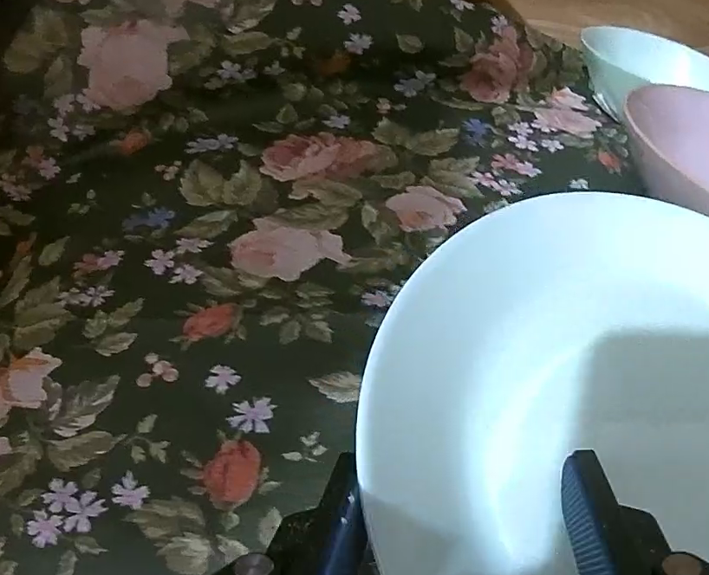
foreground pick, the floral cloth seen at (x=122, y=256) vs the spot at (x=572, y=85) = the floral cloth seen at (x=122, y=256)
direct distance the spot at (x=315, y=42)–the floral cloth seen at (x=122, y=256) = 6 inches
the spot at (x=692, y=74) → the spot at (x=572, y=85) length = 4 inches
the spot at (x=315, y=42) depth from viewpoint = 10 inches
